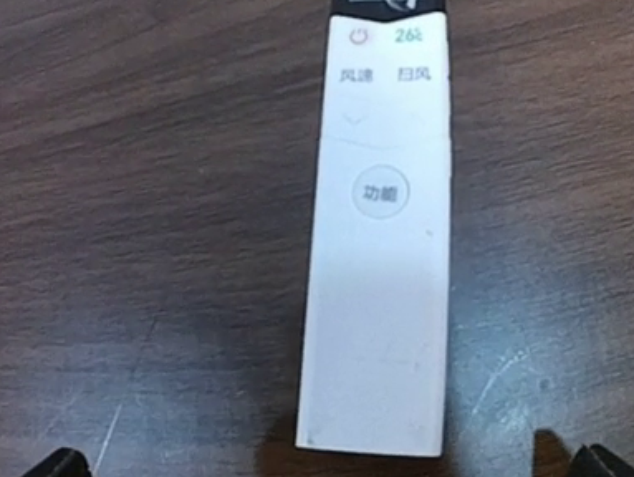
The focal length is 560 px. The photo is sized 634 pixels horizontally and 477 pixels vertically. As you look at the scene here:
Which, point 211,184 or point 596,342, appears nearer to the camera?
point 596,342

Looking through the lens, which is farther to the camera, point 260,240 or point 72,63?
point 72,63

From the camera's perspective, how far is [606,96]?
139 mm

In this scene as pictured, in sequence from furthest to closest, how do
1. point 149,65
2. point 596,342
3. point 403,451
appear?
point 149,65
point 596,342
point 403,451

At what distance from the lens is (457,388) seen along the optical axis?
129mm

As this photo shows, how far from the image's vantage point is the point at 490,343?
5.14 inches

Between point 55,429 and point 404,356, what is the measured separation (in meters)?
0.106

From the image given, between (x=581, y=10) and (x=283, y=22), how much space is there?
9.3 centimetres

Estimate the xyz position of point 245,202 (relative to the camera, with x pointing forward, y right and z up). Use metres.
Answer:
(0.152, -0.019, 0.010)

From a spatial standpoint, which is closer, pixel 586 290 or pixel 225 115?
pixel 586 290

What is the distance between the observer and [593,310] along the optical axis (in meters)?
0.127

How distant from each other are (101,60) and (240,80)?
5.5 cm

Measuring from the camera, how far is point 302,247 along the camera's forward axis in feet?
0.478

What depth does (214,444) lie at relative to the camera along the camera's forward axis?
0.137 metres

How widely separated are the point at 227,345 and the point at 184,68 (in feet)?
0.284

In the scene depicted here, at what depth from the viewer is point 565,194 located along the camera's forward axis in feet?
0.444

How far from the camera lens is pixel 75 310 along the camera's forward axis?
15.4 centimetres

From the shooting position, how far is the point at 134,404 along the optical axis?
144 millimetres

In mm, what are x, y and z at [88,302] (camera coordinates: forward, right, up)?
(154, -66, -19)

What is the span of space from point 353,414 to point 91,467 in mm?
83

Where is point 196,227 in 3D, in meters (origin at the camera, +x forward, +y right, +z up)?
(0.153, -0.033, 0.003)

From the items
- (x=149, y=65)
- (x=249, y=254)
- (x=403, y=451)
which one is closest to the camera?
(x=403, y=451)

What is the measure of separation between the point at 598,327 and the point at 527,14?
92 mm
